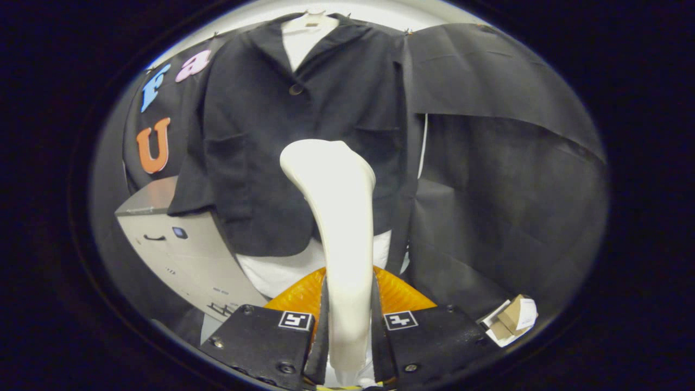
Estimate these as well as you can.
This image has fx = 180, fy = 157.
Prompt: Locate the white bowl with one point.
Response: not visible

Prompt: Give me the depth of the white garment steamer. (in cm)
Response: 11.5

